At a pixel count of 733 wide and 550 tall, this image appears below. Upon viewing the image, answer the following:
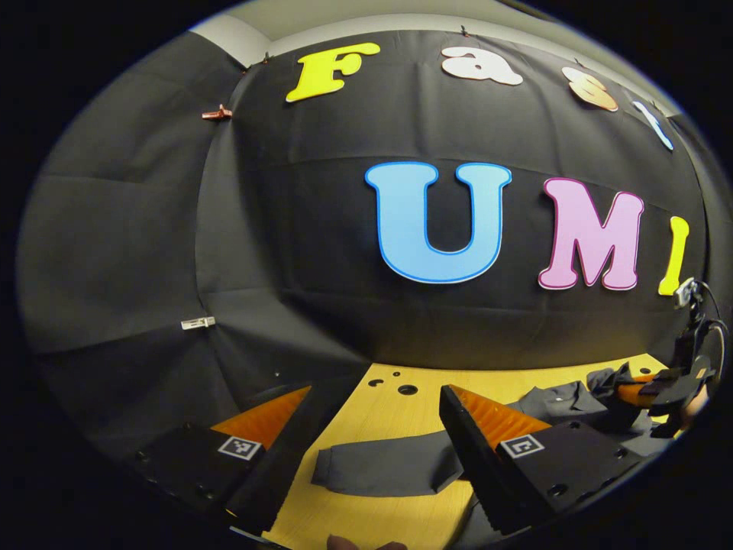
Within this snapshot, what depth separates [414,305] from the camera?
23.50 inches

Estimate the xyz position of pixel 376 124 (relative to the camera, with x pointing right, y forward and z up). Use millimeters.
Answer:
(18, 497, 424)

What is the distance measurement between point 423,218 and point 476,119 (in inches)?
12.90

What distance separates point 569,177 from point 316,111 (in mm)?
679

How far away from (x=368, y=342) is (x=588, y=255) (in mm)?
670

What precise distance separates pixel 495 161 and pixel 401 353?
64.2cm

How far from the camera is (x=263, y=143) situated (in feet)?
1.84

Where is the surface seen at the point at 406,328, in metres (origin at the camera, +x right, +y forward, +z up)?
(0.107, 0.633, -0.161)

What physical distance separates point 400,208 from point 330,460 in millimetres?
614

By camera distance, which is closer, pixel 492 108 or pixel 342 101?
pixel 492 108

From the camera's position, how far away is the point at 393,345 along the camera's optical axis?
67.8cm

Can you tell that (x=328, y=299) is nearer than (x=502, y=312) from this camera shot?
No

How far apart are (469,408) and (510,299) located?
1.696 feet

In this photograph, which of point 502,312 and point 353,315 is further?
point 353,315

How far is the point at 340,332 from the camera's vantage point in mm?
695

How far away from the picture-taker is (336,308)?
65.3 cm

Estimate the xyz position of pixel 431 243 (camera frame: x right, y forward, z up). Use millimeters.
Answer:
(148, 536, 82)

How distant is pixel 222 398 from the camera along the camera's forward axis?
0.53m

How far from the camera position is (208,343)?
543mm

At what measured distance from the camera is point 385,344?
68.2 cm

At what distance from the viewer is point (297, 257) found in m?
0.63
